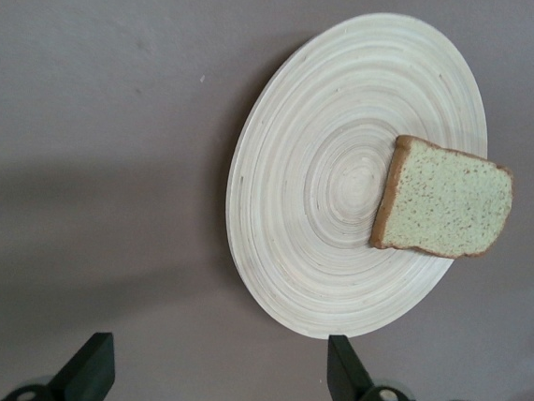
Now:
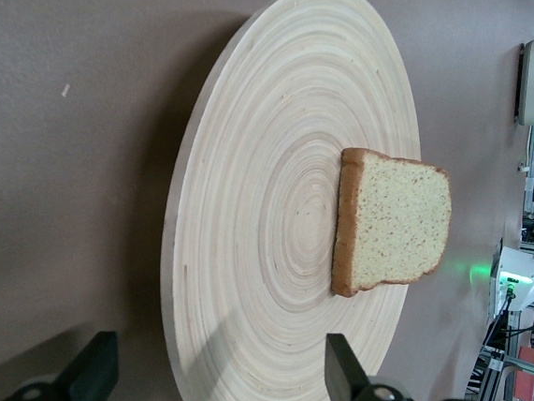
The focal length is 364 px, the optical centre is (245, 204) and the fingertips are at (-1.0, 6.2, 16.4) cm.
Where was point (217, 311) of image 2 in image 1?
[262, 215]
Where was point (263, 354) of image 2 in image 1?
[295, 260]
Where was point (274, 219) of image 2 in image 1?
[321, 173]
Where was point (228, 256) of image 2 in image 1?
[278, 185]
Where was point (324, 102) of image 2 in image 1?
[379, 97]
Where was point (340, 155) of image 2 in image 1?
[395, 140]
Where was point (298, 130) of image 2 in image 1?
[352, 115]
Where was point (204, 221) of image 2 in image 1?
[260, 157]
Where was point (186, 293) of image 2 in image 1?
[240, 193]
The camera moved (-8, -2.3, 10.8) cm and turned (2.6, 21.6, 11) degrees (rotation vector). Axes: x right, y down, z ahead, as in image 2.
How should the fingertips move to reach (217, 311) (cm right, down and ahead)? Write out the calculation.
Same point in image 1: (262, 215)
Lens distortion: small
Without the rotation = (262, 215) rotated by (-2.6, -21.6, -11) degrees = (125, 243)
Parallax in x = 125 - 217 = -92 px
Pixels from centre = 125 - 245 = -120 px
Depth = (focal length * move right - pixels from centre * move ahead) / parallax = (364 * (-8) - (-120) * 10.8) / (-92) = (-2912 - (-1296)) / (-92) = -1616 / (-92) = 17.6 cm
Right of the camera = (x - centre x) * depth / focal length = (217 - 245) * 17.6 / 364 = -1.4 cm
Down from the camera = (y - centre y) * depth / focal length = (311 - 204) * 17.6 / 364 = 5.2 cm
From the fingertips = (right, down, depth) - fingertips = (-1.4, 5.2, 17.6) - (-1.0, 6.2, 16.4) = (-0.4, -1.0, 1.2) cm
Between the fingers? maybe
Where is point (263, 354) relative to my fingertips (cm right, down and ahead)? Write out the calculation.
Same point in image 1: (295, 260)
Lens distortion: small
Without the rotation = (295, 260) rotated by (-2.6, -21.6, -11) degrees = (168, 281)
Parallax in x = 168 - 263 = -95 px
Pixels from centre = 168 - 245 = -77 px
Depth = (focal length * move right - pixels from centre * move ahead) / parallax = (364 * (-8) - (-77) * 10.8) / (-95) = (-2912 - (-831.6)) / (-95) = -2080.4 / (-95) = 21.9 cm
Right of the camera = (x - centre x) * depth / focal length = (263 - 245) * 21.9 / 364 = 1.1 cm
Down from the camera = (y - centre y) * depth / focal length = (354 - 204) * 21.9 / 364 = 9.0 cm
From the fingertips = (right, down, depth) - fingertips = (1.1, 9.0, 21.9) - (-1.0, 6.2, 16.4) = (2.1, 2.8, 5.5) cm
Between the fingers? no
